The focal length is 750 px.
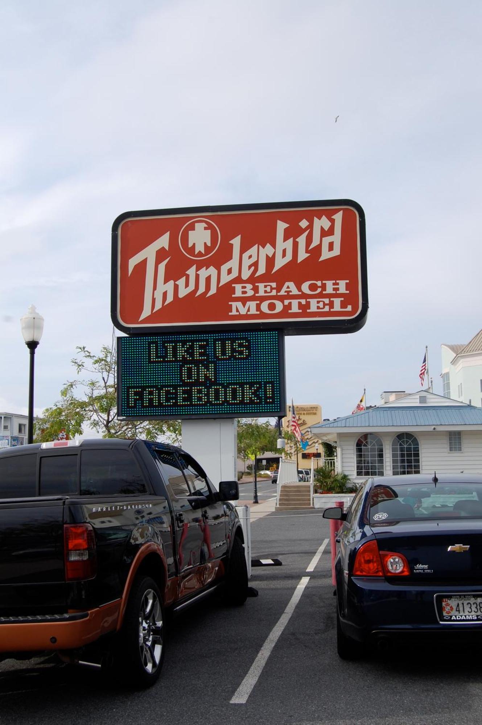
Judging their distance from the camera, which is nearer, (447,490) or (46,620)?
(46,620)

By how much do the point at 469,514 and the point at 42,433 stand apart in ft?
63.6

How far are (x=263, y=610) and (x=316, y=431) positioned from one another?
70.5ft

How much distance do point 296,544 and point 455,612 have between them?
35.6 feet

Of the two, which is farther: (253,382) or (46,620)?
(253,382)

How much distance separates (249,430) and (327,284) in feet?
75.2

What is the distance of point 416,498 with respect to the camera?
6285mm

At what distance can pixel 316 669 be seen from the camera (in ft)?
19.3

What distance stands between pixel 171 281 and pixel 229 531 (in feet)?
18.2

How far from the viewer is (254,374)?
12.2 m

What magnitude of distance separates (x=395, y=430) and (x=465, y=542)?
23.8 metres

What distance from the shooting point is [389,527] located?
5.65m

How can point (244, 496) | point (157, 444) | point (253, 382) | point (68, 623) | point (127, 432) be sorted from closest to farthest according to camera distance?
point (68, 623) < point (157, 444) < point (253, 382) < point (127, 432) < point (244, 496)

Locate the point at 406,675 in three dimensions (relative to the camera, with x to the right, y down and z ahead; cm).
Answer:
(124, 235, 562)

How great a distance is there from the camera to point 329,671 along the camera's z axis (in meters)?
5.84

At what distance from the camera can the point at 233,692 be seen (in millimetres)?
5379

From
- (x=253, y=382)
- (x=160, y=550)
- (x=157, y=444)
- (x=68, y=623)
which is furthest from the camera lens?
(x=253, y=382)

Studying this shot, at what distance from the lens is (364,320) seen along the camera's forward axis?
1258 cm

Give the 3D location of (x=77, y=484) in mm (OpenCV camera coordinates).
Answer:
(-1414, 1057, 6480)

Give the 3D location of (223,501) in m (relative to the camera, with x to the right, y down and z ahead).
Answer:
(-0.20, 1.60, 8.62)

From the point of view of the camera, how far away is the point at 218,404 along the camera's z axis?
39.6ft

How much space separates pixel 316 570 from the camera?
11.6 m
